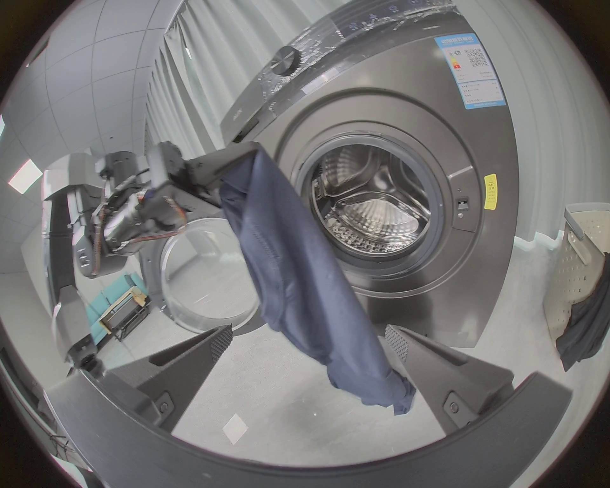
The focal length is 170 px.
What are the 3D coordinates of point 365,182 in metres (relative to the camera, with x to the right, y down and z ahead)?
(0.216, -0.218, 0.551)

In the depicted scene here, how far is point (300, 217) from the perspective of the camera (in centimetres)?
17.2

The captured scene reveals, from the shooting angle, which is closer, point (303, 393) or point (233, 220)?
point (233, 220)

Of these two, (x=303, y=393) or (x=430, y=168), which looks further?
(x=303, y=393)

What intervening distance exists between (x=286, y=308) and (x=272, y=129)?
0.344 meters

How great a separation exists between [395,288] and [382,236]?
0.803 feet

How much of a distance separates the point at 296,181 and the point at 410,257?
296 millimetres

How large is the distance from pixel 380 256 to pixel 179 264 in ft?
1.740

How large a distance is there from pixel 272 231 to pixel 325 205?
509 mm

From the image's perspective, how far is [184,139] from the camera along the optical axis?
50.79 inches

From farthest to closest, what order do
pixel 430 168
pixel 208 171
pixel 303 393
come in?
pixel 303 393
pixel 430 168
pixel 208 171

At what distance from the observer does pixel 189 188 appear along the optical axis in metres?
0.135

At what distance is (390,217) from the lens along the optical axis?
564mm

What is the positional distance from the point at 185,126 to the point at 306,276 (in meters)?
1.942

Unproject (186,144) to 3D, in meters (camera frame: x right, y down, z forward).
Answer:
(-1.238, -1.035, 1.318)

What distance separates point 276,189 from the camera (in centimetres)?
16.2

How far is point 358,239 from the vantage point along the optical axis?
0.537m

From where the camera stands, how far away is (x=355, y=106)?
0.210 metres

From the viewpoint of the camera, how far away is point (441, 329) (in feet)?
1.086

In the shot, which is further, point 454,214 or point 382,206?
point 382,206

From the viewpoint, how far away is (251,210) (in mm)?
154

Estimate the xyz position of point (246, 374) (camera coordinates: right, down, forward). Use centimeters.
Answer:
(-25.4, 56.1, 56.5)

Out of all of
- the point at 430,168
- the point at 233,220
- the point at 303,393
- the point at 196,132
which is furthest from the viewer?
the point at 196,132
